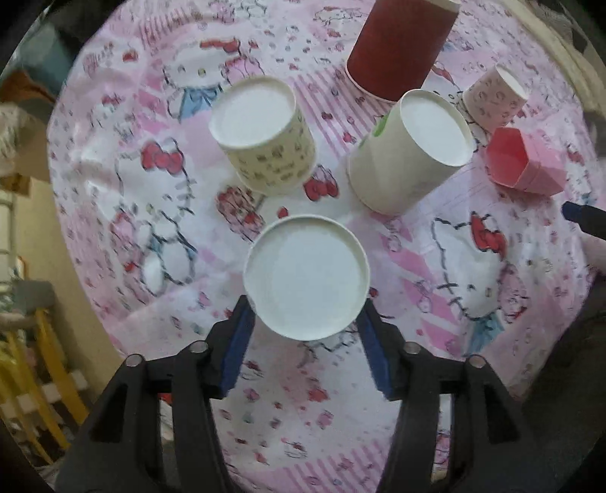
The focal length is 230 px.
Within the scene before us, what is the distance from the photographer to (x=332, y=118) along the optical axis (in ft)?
0.608

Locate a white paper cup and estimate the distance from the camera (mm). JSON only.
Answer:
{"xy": [306, 276], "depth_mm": 90}

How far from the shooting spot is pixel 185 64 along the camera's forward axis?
0.171 m

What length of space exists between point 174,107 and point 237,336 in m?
0.216

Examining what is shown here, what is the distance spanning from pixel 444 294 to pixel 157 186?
0.246 meters

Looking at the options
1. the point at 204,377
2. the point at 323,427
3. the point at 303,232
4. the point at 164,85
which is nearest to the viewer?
the point at 204,377

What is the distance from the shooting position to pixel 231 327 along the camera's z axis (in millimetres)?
85

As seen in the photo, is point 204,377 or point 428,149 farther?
point 428,149

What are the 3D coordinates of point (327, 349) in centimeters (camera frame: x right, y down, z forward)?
(1.7, 7.8, 15.8)

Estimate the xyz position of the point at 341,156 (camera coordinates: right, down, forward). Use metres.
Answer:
(0.030, -0.070, 0.179)

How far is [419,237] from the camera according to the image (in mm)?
172

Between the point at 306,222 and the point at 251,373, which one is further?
the point at 251,373

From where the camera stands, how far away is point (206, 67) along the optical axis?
0.583 ft

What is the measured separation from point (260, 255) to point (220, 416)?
15.1cm

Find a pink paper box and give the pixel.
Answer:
[522, 161]

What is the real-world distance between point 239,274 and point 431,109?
167 mm

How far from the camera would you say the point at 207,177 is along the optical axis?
0.566ft

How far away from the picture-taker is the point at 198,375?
0.199 ft

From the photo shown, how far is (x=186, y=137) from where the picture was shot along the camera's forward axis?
0.173 metres
